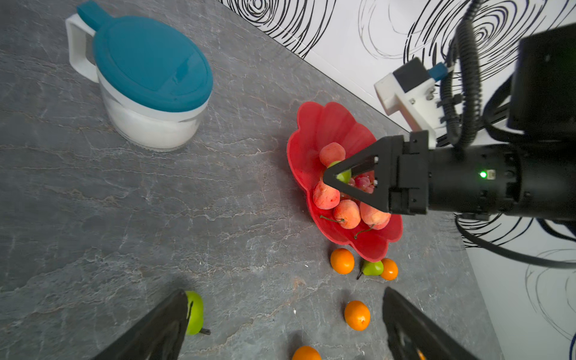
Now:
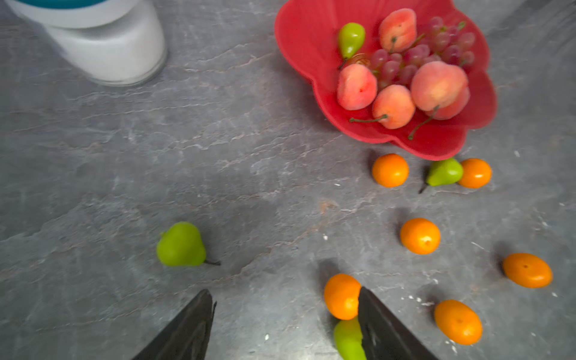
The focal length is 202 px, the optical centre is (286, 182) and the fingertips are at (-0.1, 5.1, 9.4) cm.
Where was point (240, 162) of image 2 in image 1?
[238, 236]
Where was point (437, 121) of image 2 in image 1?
[372, 230]
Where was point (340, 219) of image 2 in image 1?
[306, 296]
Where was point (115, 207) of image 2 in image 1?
[118, 267]
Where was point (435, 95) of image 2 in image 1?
[374, 218]
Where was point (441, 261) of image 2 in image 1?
[367, 336]
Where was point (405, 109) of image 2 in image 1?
[355, 219]
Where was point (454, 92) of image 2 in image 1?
[384, 219]
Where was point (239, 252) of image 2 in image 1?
[227, 321]
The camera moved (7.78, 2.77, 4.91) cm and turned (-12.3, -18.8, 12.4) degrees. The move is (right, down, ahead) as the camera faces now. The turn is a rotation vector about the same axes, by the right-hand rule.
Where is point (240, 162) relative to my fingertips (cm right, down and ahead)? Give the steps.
Same point in image 1: (238, 236)
Lens distortion: small
Without the rotation = (238, 236) rotated by (12.3, 18.8, -12.4) degrees = (313, 192)
Disparity in x = 313 - 240 = 73 px
Pixels from centre = 313 - 286 = 27 px
Depth = (focal length * move right - pixels from centre * move ahead) / disparity = (202 * 7.78 - 27 * 4.91) / 73 = (1571.56 - 132.57) / 73 = 1438.99 / 73 = 19.7 cm
Right of the camera: about -4.5 cm
Down from the camera: about -1.8 cm
From the fingertips = (right, down, depth) - fingertips = (-4.5, -1.8, 19.7) - (-0.1, 5.1, 9.4) = (-4.4, -6.9, 10.3) cm
Between the fingers? no
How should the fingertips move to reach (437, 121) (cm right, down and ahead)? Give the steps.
Same point in image 1: (372, 230)
Lens distortion: small, but non-square pixels can throw off triangulation
Depth by eye: about 22.8 cm
Right of the camera: about 17.1 cm
Down from the camera: about -6.5 cm
From the fingertips = (right, down, depth) - fingertips = (17.1, -6.5, 22.8) - (-0.1, 5.1, 9.4) = (17.2, -11.6, 13.4) cm
Between the fingers? no
